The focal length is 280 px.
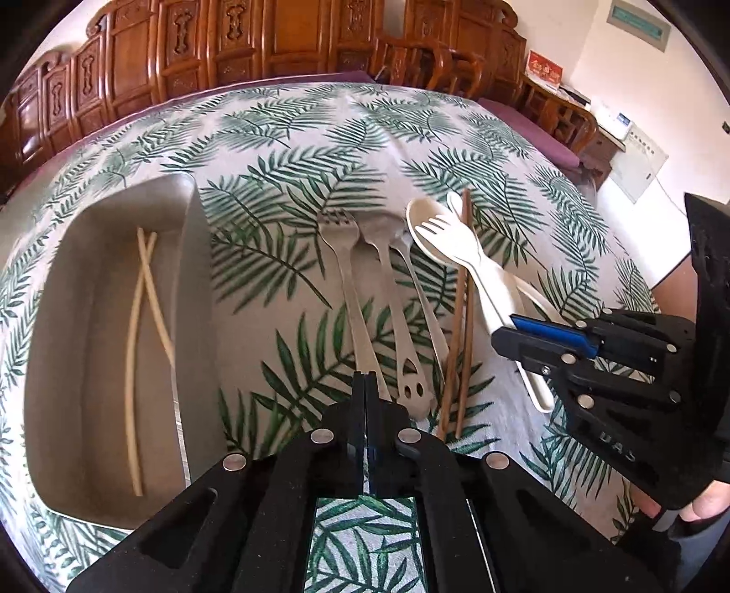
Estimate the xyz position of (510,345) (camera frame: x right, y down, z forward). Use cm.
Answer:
(8.0, 1.9, 14.0)

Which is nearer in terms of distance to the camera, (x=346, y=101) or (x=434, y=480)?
(x=434, y=480)

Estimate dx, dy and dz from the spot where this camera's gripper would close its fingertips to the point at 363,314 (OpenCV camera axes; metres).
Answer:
(-0.001, -0.032, 0.043)

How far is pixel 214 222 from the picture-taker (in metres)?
0.20

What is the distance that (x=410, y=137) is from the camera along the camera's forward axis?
0.32 metres

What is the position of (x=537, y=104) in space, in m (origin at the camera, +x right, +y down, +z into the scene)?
(0.860, -1.027, 0.912)

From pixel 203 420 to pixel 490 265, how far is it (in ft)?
0.61

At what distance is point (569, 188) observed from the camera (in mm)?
353

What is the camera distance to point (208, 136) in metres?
0.27

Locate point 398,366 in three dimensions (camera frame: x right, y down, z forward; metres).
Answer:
(0.019, 0.032, 0.158)

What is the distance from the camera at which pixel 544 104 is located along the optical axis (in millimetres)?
871

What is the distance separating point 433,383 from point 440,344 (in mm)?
26

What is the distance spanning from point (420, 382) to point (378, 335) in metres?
0.04

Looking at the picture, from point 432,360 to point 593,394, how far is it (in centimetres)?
9.7

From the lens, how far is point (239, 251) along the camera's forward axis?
185 mm

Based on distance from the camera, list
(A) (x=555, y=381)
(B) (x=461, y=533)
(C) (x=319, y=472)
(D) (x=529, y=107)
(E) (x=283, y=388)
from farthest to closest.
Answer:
(D) (x=529, y=107)
(E) (x=283, y=388)
(A) (x=555, y=381)
(C) (x=319, y=472)
(B) (x=461, y=533)

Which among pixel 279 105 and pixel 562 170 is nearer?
pixel 279 105

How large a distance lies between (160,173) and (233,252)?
0.18 meters

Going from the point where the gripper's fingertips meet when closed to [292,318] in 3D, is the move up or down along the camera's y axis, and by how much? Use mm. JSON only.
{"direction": "up", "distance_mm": 30}

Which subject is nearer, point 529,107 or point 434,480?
point 434,480

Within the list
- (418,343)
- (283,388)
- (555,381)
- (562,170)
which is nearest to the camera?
(555,381)

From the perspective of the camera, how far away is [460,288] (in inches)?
7.14

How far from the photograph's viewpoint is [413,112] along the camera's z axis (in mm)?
381

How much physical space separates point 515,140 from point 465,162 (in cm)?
24.4

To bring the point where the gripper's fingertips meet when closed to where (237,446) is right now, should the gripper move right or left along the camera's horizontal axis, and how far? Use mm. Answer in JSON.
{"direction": "left", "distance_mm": 66}

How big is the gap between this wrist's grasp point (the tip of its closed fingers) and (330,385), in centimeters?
2.6

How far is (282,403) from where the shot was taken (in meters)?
0.14
